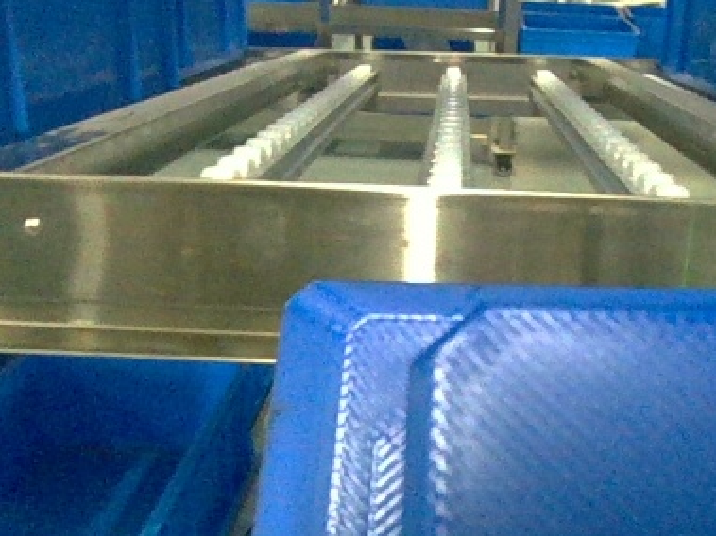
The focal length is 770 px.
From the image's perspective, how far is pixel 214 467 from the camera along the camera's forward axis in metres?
0.902

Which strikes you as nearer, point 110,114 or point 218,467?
point 110,114

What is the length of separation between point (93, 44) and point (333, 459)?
651 mm

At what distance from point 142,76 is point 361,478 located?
740 millimetres

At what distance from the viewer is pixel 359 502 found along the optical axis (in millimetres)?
65

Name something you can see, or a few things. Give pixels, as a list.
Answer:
- steel shelf rail (116, 242)

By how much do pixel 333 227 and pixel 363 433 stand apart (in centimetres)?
31.9

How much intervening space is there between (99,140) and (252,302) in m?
0.189

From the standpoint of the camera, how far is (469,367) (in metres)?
0.068

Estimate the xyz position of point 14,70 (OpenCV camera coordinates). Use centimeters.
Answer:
(-21.8, -12.6, 52.7)

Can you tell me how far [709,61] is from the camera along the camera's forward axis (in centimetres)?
93.3

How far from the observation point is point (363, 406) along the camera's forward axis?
0.068 meters

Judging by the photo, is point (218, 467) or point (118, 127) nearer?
point (118, 127)

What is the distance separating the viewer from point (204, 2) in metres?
1.051

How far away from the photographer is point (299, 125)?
0.733 meters

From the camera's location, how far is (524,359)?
67 millimetres

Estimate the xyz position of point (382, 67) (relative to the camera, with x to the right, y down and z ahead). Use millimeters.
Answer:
(43, -330, 1278)
